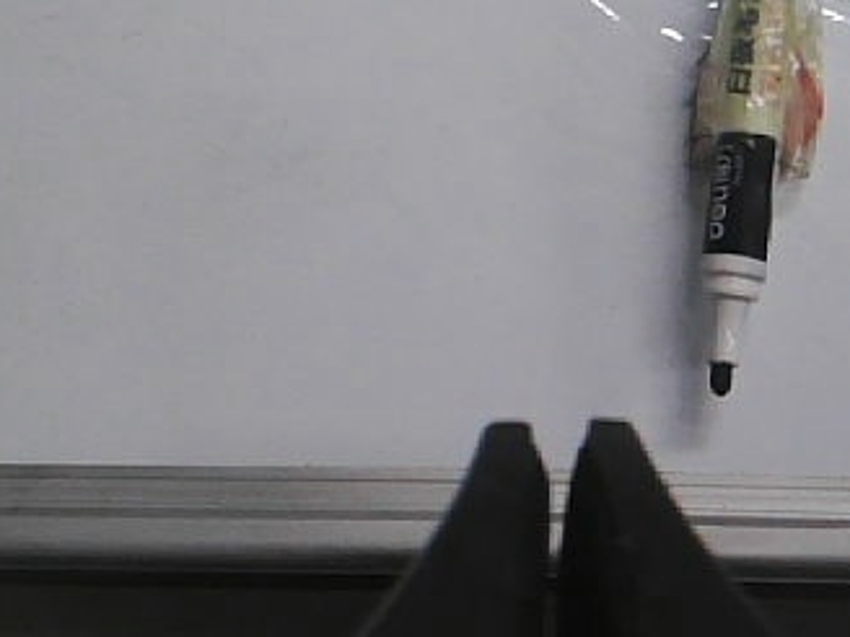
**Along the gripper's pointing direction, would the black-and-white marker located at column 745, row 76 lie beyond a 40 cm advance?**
No

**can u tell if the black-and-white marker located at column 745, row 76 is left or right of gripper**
Right

